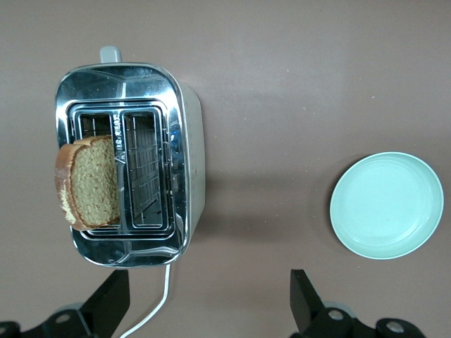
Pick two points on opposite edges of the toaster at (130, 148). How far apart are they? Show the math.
Physical size ~ 24.4 cm
Edges: (123, 62), (141, 265)
Apparent size = sqrt((141 - 123)**2 + (265 - 62)**2) = 204 px
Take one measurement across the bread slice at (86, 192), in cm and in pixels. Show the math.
Physical size ~ 10.0 cm
Edges: (81, 139), (91, 228)
Apparent size = sqrt((91 - 81)**2 + (228 - 139)**2) = 90 px
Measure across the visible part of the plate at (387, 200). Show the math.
Physical size ~ 19.8 cm
Edges: (386, 152), (386, 258)
Apparent size = 258 - 152 = 106 px
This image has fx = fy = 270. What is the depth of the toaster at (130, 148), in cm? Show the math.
Depth = focal length * physical size / apparent size = 270 * 24.4 / 204 = 32.3 cm
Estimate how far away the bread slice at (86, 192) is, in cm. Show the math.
Depth = focal length * physical size / apparent size = 270 * 10.0 / 90 = 30.0 cm
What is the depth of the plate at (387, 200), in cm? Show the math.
Depth = focal length * physical size / apparent size = 270 * 19.8 / 106 = 50.4 cm
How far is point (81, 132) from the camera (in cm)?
31.9
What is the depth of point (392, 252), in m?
0.503
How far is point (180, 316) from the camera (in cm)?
55.7
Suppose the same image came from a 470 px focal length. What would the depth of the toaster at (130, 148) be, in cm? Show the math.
Depth = focal length * physical size / apparent size = 470 * 24.4 / 204 = 56.2 cm
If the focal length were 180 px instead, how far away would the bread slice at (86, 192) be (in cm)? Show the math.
Depth = focal length * physical size / apparent size = 180 * 10.0 / 90 = 20.0 cm
